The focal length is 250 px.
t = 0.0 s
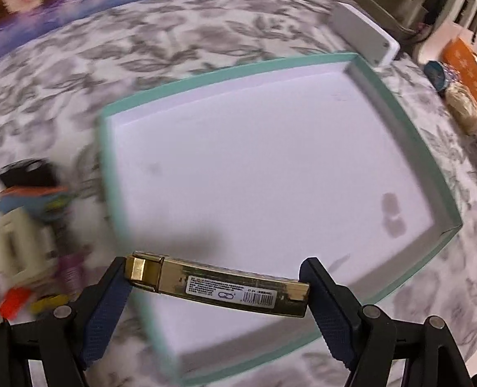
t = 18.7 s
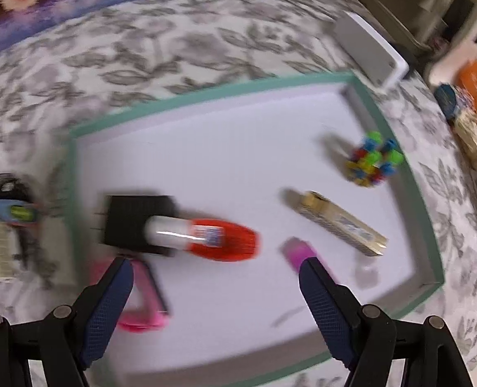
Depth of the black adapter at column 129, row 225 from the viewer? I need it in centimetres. 16.3
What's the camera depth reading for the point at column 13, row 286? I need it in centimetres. 16.1
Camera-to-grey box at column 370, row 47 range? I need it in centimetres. 25.1
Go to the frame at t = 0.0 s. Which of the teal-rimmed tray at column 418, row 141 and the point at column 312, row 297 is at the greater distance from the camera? teal-rimmed tray at column 418, row 141
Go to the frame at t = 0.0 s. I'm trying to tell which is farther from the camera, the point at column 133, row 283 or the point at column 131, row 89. point at column 131, row 89
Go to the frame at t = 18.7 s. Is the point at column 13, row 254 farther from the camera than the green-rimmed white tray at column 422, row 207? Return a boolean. false
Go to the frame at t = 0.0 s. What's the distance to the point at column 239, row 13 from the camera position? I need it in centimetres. 30.6
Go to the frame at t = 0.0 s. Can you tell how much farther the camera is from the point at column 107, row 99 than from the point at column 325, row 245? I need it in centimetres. 3.7
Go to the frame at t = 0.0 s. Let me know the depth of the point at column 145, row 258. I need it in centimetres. 10.2
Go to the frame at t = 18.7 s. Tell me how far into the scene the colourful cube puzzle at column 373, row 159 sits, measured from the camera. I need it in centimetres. 18.4
